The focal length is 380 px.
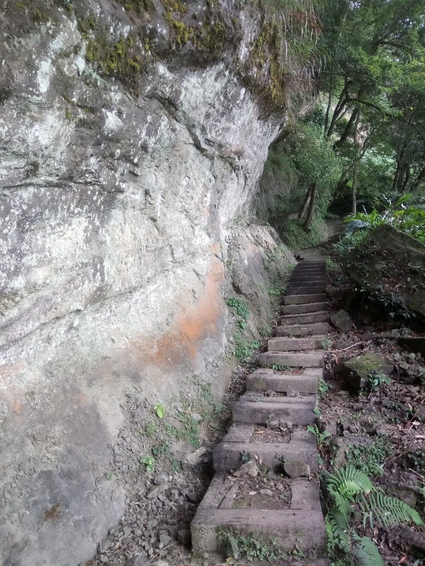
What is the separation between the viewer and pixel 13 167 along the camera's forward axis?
2.81 metres

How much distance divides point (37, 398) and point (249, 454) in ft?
6.43

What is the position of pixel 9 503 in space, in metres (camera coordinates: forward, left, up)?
(2.70, 1.43, -1.56)

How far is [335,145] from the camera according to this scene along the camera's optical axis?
48.4ft

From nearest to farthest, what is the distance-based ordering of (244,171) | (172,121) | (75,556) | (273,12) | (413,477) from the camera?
(75,556) → (413,477) → (172,121) → (273,12) → (244,171)

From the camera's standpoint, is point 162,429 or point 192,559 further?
point 162,429

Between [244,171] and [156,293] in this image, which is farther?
[244,171]

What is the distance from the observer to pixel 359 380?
15.3 ft

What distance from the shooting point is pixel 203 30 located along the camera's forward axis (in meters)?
3.88

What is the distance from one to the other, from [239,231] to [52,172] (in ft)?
16.2

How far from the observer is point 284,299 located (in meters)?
7.65

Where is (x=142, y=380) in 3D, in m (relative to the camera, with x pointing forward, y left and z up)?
(4.01, 0.73, -1.02)

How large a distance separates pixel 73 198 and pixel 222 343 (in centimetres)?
296

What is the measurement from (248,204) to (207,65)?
482 cm

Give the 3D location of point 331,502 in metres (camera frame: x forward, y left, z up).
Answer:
(3.18, -0.98, -1.82)

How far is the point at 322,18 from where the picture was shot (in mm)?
9789

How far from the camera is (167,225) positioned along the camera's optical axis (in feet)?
16.0

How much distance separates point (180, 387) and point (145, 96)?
308 centimetres

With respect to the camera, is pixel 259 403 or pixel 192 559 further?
pixel 259 403

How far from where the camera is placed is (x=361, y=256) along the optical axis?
6.57 m

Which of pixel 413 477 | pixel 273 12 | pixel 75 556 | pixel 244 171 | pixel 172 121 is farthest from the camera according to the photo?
pixel 244 171

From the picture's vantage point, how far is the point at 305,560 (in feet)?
8.64

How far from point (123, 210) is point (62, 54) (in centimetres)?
163
